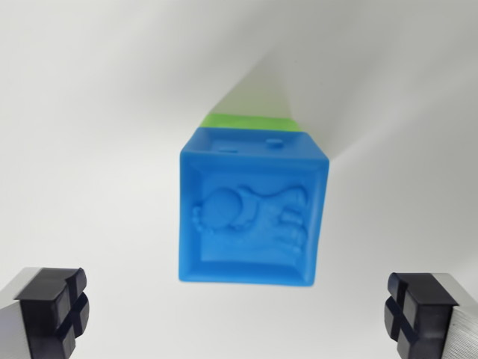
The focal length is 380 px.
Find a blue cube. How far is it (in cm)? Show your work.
Position in the image: (252, 183)
Edges: (181, 203), (322, 209)
Size in pixels = sqrt((322 - 181)^2 + (209 - 203)^2) = 141 px
True size ≈ 5.3 cm
Depth = focal length * true size / size in pixels = 380 * 5.3 / 141 = 14.3 cm
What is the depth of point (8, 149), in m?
0.244
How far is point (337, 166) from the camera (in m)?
0.245
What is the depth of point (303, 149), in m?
0.159
